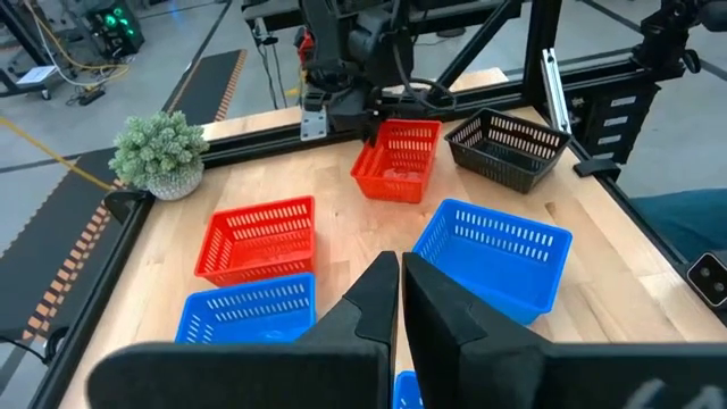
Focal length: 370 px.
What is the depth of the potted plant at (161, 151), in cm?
61.2
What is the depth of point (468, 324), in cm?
6.3
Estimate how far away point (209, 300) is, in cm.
42.5
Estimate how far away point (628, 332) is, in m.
0.37
